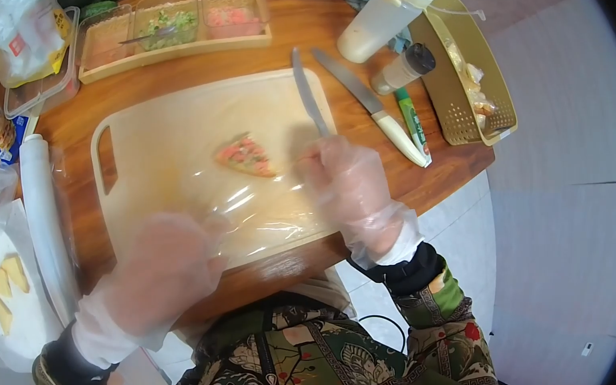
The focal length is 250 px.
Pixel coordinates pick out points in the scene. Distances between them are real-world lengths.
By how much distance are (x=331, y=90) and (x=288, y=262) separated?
0.829 ft

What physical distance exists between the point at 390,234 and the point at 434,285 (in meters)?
0.10

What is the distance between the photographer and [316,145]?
270 millimetres

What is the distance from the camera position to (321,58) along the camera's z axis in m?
0.34

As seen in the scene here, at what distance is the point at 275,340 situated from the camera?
0.25 meters

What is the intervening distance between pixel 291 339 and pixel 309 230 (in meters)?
0.14

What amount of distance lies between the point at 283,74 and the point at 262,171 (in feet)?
0.47

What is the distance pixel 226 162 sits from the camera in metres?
0.28

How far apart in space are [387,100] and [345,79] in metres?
0.09

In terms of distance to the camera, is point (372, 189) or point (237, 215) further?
point (237, 215)

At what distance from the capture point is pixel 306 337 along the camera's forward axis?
26.3cm

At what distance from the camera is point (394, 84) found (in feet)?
1.07

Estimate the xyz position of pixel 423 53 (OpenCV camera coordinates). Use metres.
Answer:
(0.161, -0.184, 0.266)

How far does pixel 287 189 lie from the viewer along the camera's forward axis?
31.3 centimetres

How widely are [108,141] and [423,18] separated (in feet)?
1.75

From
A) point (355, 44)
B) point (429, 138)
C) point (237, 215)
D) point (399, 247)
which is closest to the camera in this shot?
point (399, 247)

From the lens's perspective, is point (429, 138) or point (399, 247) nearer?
point (399, 247)

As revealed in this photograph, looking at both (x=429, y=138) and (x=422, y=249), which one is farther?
(x=429, y=138)

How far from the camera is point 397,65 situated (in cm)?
30.0

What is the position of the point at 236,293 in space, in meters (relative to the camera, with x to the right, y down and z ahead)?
(-0.090, 0.133, 0.293)

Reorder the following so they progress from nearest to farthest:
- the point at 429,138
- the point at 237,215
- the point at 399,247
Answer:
the point at 399,247
the point at 237,215
the point at 429,138

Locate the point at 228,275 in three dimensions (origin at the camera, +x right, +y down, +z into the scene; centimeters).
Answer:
(-9.8, 10.5, 28.8)

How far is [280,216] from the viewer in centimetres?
30.9
